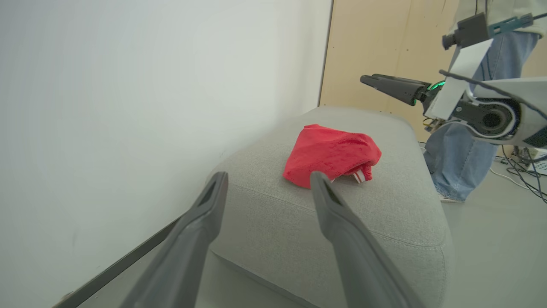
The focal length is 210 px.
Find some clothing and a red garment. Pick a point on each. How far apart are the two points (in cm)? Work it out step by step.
Clothing: pixel (458, 156), depth: about 86.6 cm
Red garment: pixel (335, 152), depth: about 39.9 cm
Gap across the image: about 68.8 cm
Depth gap = 86.6 - 39.9 = 46.7 cm
Straight-line distance = sqrt(gap across the image^2 + depth gap^2) = sqrt(68.8^2 + 46.7^2) = 83.2 cm
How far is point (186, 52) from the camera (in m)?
0.651
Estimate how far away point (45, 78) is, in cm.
38.8
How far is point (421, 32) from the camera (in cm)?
142.1
